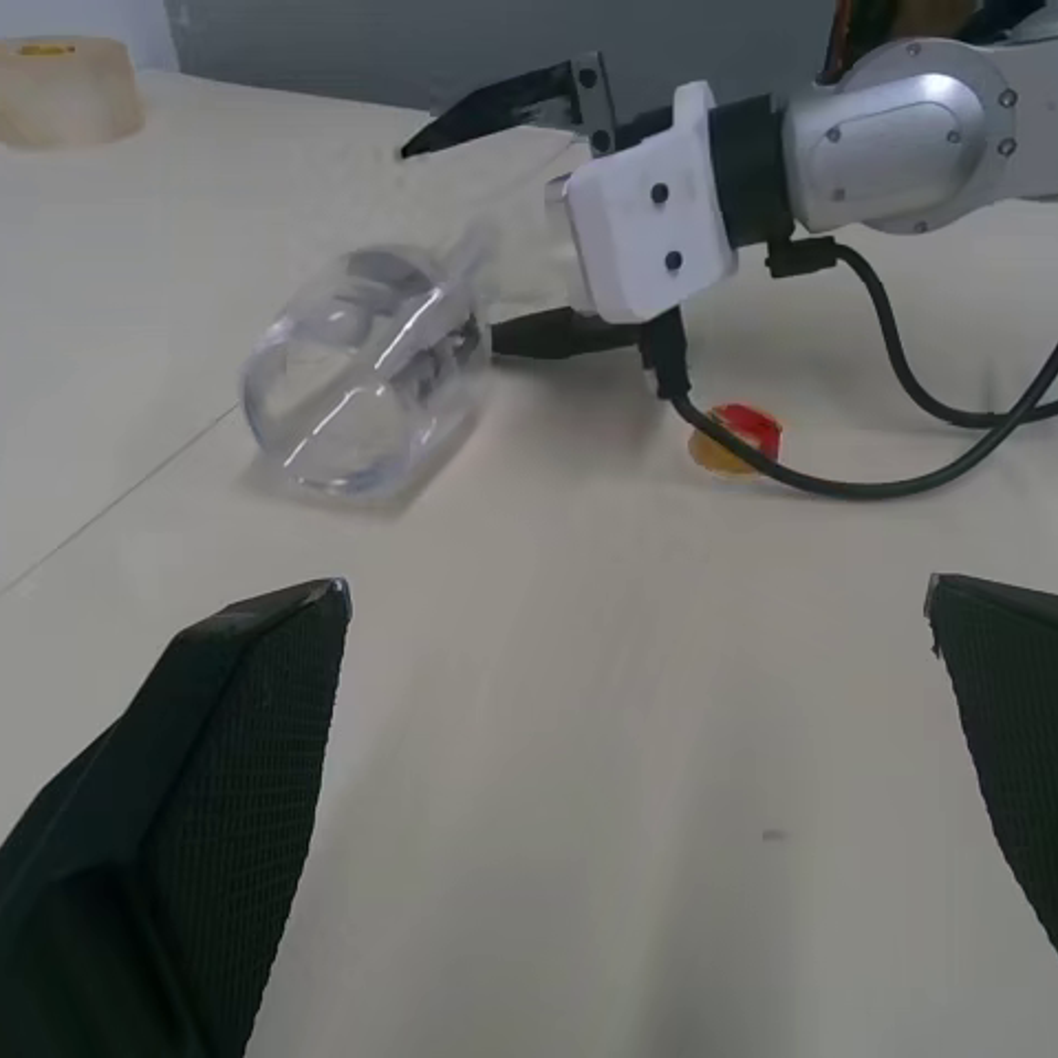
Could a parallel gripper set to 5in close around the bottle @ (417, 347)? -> yes
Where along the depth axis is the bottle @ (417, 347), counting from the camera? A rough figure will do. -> The bottle @ (417, 347) sits 0.30m from the camera.
